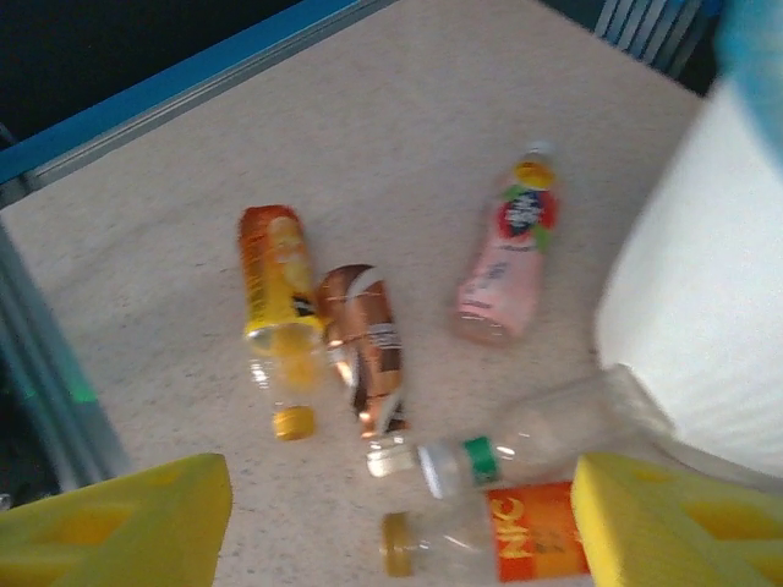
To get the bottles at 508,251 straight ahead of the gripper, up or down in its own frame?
down
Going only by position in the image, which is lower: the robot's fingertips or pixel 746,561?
pixel 746,561
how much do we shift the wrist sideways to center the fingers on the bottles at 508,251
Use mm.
right by 92mm
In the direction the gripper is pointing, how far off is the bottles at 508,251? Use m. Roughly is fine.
approximately 0.31m
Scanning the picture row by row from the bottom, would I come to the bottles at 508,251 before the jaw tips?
no
